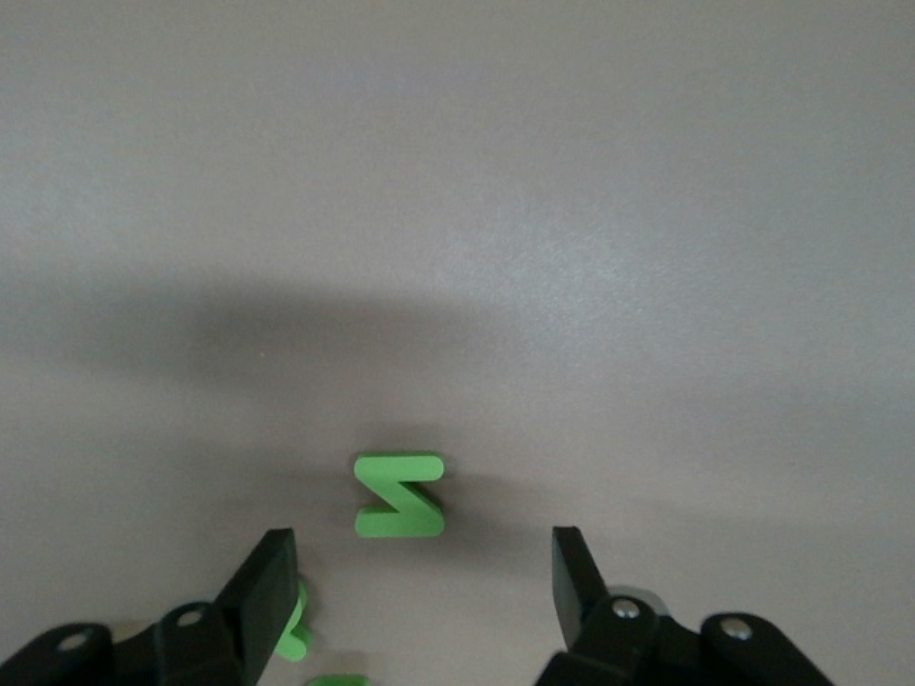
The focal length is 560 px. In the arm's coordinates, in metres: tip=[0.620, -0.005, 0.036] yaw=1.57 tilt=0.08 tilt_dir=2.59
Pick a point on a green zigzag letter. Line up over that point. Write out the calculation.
Green zigzag letter: at (399, 495)
Going straight down, the gripper lands at: (425, 508)
Offset right in the picture ≈ -0.009 m
Offset up in the picture ≈ 0.004 m
Picture right, in the arm's axes = (cos(yaw), sin(yaw)) = (cos(1.57), sin(1.57)) = (0.001, 1.000)
Picture up, in the arm's axes = (-sin(yaw), cos(yaw)) = (-1.000, 0.001)
Move = offset right · picture right + offset up · picture up = -0.009 · (0.001, 1.000) + 0.004 · (-1.000, 0.001) = (-0.004, -0.009) m
Target = tip + move = (0.620, -0.005) + (-0.004, -0.009) = (0.616, -0.014) m
Distance to move = √((-0.004)² + (-0.009)²) = 0.010 m
Lined up to begin with (within 0.02 m)? 0.010 < 0.02, so yes
